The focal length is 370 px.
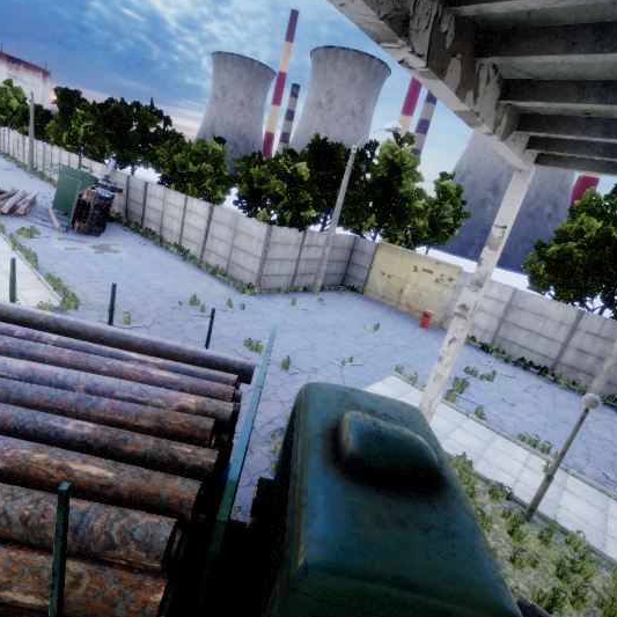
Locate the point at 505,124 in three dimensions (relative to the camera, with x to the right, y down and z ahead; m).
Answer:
(3.17, -2.99, 6.11)

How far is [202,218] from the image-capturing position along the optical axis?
2363 centimetres

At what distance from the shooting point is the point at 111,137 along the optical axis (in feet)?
111

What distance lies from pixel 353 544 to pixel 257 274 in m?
18.5

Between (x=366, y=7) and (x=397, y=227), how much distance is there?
2717 cm

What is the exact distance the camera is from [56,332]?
4.94 metres

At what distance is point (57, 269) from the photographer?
16384mm

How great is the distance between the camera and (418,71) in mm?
4075

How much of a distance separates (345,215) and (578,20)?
71.3 feet

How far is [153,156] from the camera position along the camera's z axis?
1322 inches

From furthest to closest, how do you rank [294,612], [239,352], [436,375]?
[239,352] → [436,375] → [294,612]

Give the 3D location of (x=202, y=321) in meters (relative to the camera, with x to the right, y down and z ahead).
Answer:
(-4.44, 0.52, 15.13)

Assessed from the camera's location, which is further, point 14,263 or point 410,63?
point 14,263

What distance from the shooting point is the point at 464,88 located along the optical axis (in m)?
4.66

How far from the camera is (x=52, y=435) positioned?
3183 millimetres

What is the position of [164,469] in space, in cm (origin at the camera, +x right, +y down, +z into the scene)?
(-127, 141, 322)

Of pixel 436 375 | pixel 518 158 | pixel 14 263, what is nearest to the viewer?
pixel 14 263

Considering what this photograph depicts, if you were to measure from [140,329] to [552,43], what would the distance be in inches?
513

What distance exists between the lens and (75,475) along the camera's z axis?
282 cm

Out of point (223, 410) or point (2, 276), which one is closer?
point (223, 410)

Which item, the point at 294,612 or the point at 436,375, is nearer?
the point at 294,612

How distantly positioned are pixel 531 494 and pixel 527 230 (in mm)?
79520

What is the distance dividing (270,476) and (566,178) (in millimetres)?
93754
